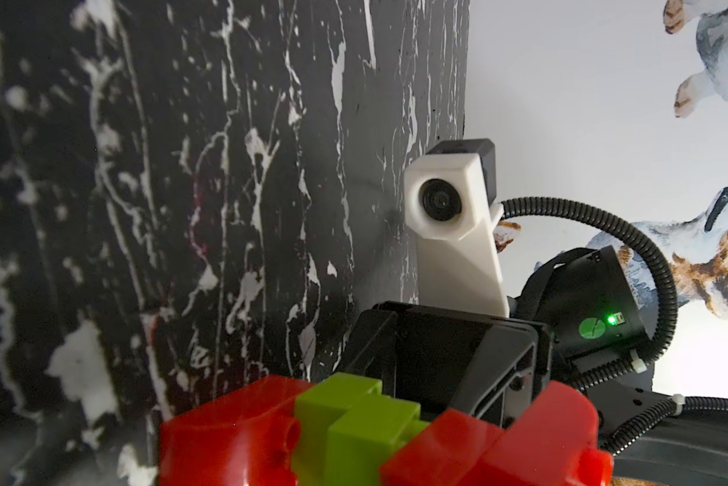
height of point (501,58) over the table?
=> 3.6 centimeters
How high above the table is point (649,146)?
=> 24.5 centimeters
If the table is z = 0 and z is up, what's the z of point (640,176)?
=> 24.2 centimeters
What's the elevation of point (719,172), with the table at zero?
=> 33.4 centimeters
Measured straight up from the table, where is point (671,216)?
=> 29.1 centimeters
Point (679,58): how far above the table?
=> 25.8 centimeters
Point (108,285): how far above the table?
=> 0.0 centimeters
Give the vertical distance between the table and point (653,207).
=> 26.6 centimeters
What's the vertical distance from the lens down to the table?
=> 7.9 centimeters
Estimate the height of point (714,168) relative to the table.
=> 32.8 centimeters
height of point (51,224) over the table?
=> 0.0 centimeters
